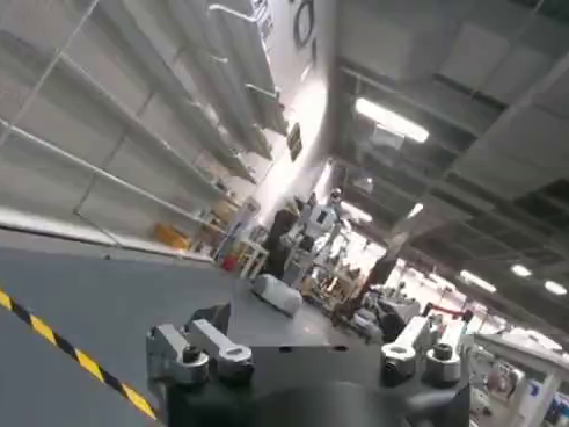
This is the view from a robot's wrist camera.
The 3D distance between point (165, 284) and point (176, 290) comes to 0.3 feet.
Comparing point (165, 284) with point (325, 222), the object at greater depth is point (325, 222).
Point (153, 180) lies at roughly 9.7 feet from the camera.
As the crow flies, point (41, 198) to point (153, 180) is 3.5 feet.
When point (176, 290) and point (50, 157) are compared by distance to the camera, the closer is point (50, 157).
